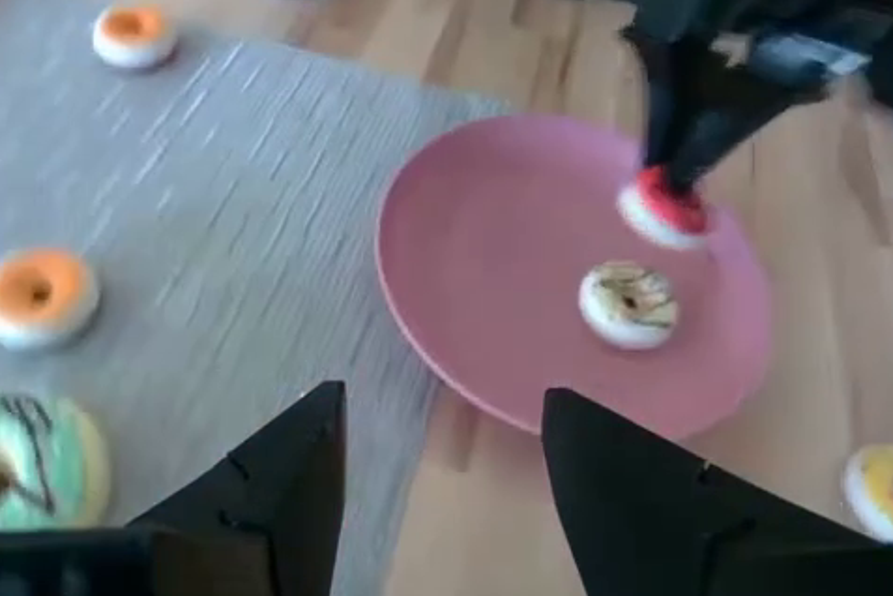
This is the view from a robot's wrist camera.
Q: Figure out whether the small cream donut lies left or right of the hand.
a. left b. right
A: b
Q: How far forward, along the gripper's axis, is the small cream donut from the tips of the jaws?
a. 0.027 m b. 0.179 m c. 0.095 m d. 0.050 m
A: b
